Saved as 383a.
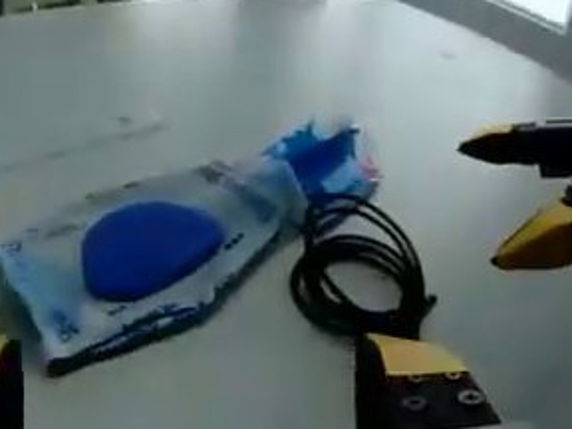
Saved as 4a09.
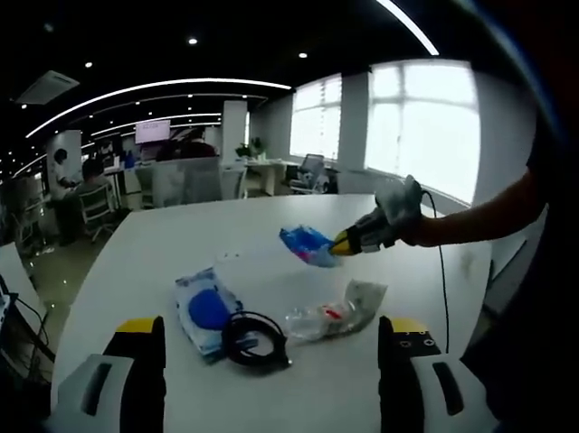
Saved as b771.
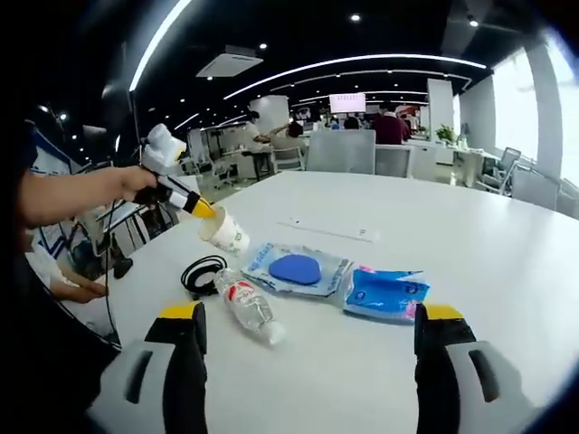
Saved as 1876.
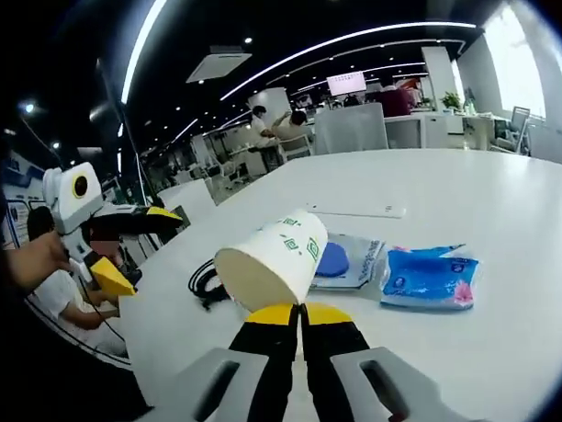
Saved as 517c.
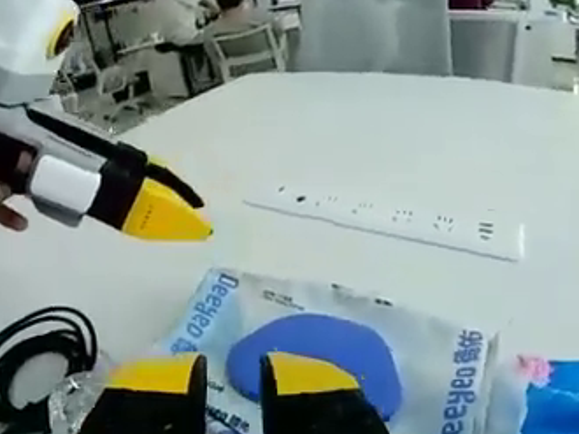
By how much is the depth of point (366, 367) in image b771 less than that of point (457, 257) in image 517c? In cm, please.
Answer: 10.8 cm
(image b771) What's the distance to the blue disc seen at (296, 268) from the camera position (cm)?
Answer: around 39.5 cm
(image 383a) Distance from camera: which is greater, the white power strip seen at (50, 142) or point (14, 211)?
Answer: the white power strip seen at (50, 142)
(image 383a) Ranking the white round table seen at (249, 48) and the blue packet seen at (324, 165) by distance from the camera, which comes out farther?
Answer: the white round table
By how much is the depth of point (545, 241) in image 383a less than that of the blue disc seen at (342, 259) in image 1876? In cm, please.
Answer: 14.9 cm
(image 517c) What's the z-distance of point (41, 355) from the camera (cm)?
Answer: around 25.5 cm
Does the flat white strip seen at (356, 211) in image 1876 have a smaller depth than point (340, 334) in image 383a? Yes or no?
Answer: no
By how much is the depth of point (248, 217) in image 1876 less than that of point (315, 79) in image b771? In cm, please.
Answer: 361.8 cm
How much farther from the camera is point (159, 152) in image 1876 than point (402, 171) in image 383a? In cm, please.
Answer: 469.2 cm
